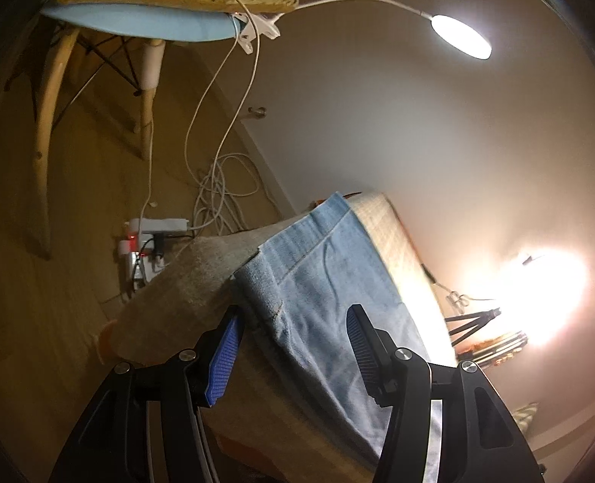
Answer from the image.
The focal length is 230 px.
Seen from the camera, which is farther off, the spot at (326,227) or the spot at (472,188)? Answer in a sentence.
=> The spot at (472,188) is the more distant one.
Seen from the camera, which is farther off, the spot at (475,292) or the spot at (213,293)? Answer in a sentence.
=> The spot at (475,292) is the more distant one.
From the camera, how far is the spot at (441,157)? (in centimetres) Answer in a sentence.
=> I'd say 55.1cm.
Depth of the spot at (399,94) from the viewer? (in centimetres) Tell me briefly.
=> 54.8cm.
